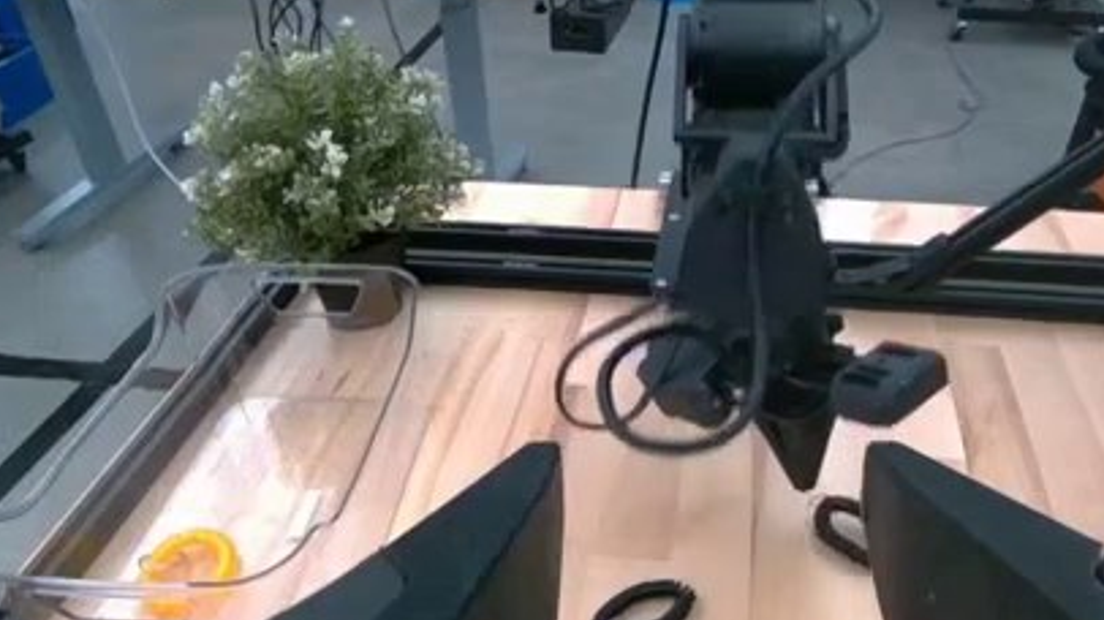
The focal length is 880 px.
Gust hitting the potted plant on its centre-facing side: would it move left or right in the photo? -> Left
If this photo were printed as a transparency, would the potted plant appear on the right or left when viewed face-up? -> Left
